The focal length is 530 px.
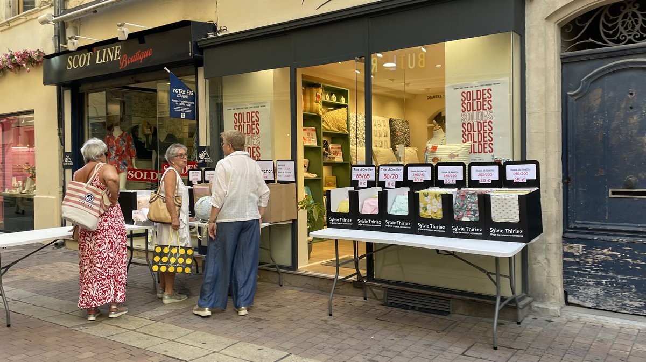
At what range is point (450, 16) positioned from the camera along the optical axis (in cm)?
569

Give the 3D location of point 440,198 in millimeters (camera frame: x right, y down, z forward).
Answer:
(1117, 164, 5086)

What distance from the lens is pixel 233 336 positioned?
16.3 feet

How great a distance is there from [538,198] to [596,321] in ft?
4.39

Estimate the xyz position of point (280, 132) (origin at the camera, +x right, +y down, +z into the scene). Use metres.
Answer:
(-0.60, -0.69, 7.46)

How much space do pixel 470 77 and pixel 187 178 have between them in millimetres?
5339

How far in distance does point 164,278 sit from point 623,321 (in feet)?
16.0

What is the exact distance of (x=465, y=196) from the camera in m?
4.99

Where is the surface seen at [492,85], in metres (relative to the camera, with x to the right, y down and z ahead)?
(1.76, -1.00, 5.55)

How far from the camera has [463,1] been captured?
558cm

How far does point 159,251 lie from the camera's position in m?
5.89

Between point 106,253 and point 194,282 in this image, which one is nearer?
point 106,253

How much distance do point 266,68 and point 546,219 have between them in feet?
13.6

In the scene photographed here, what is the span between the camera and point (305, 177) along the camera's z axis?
8031 mm

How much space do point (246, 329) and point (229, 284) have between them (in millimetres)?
737

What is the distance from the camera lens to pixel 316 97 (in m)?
8.09

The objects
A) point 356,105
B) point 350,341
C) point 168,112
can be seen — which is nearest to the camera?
point 350,341

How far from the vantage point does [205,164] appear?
830 cm

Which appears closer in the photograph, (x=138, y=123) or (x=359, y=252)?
(x=359, y=252)

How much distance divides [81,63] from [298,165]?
17.0ft

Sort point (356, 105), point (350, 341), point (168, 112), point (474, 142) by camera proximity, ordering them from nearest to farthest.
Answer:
point (350, 341), point (474, 142), point (356, 105), point (168, 112)

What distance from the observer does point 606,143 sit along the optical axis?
17.2ft

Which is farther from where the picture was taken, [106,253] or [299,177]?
[299,177]
